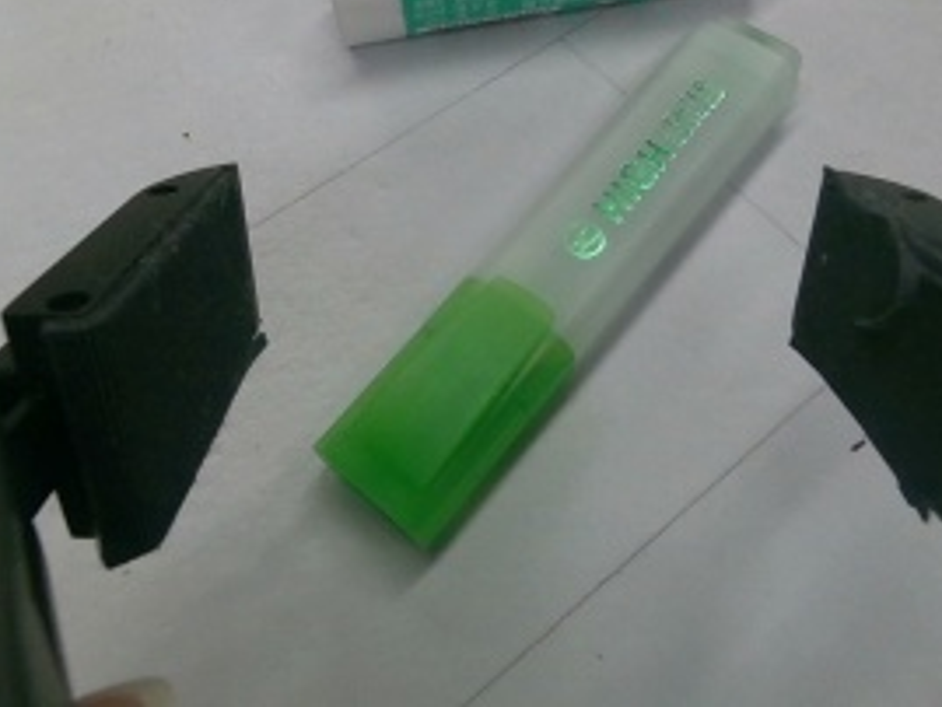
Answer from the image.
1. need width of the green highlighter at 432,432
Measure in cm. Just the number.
2.3
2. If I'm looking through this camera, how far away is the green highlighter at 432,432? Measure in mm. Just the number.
118
